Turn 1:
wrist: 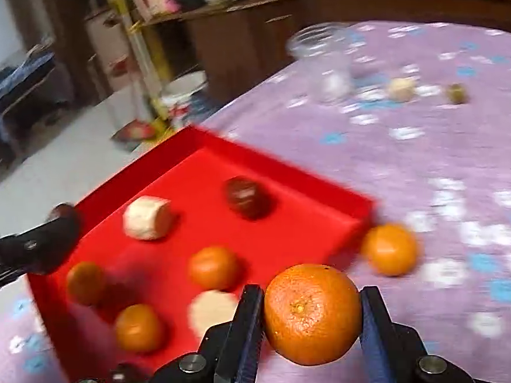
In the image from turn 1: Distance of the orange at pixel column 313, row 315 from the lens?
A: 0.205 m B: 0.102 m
B
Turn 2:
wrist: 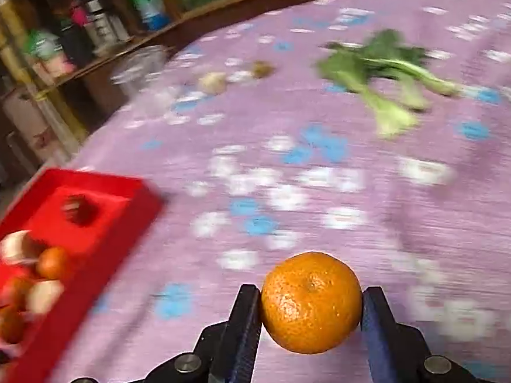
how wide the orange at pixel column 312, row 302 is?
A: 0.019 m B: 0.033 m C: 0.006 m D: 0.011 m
B
